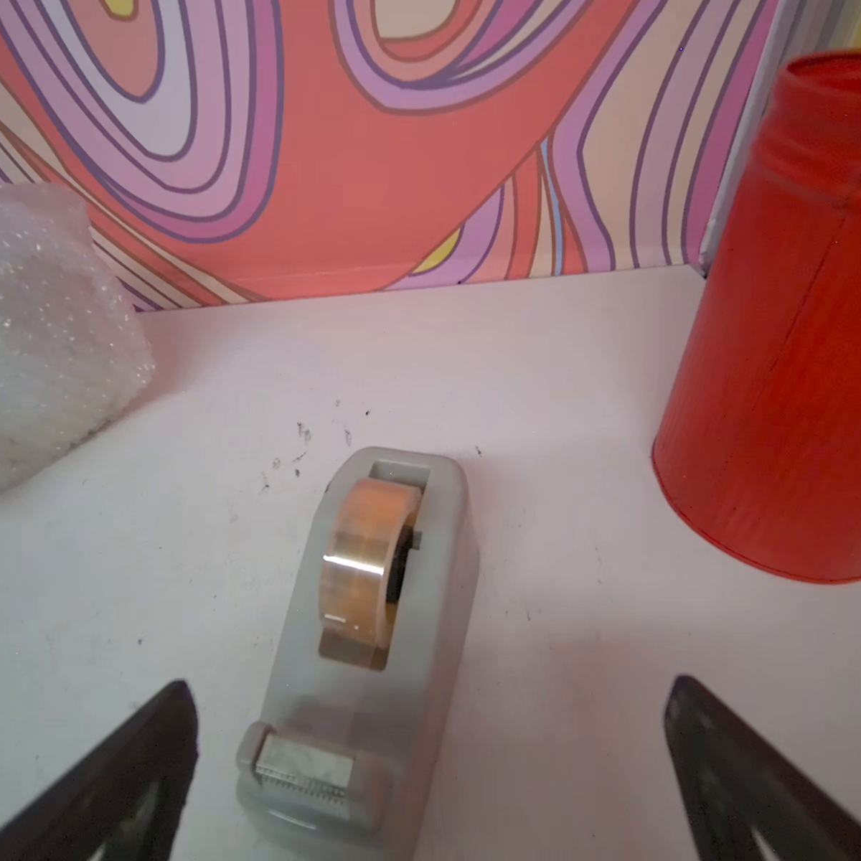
If I want the fingers aimed exactly at the serrated cutter at [301, 777], how do I shift them without going forward?
A. 3.6 centimetres to the left and 4.2 centimetres up
B. 3.6 centimetres to the left and 4.2 centimetres down
C. 3.6 centimetres to the right and 4.2 centimetres down
D. 3.6 centimetres to the right and 4.2 centimetres up
B.
What is the fingertip distance to the tape dispenser at [365, 597]?
A. 3.7 centimetres
B. 5.8 centimetres
B.
The serrated cutter at [301, 777]: how far in front of the fingers, along the direction the hand points?
A. 1.1 centimetres
B. 2.2 centimetres
A.
